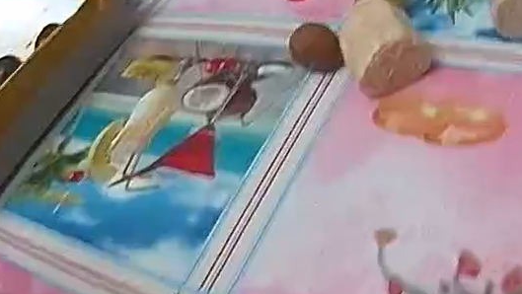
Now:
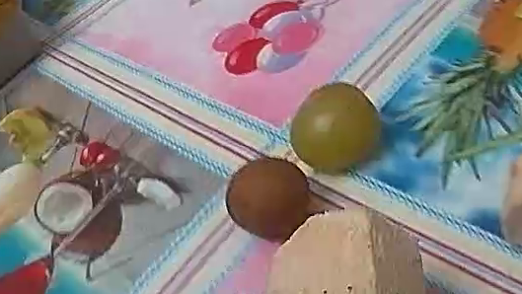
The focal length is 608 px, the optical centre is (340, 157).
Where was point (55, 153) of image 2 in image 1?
[184, 73]
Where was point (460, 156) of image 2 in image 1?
[457, 8]
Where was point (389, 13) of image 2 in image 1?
out of view
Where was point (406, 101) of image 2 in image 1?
out of view
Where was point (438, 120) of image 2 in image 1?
out of view
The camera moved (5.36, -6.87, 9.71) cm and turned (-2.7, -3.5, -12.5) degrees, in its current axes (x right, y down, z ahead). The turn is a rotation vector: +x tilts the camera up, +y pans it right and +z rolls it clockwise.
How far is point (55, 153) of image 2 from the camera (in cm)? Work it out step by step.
Match in image 1: (184, 73)
Lens distortion: too large to triangulate
Estimated depth: about 20.1 cm
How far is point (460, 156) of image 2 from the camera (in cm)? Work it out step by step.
Match in image 1: (457, 8)
Lens distortion: too large to triangulate
Estimated depth: about 17.8 cm
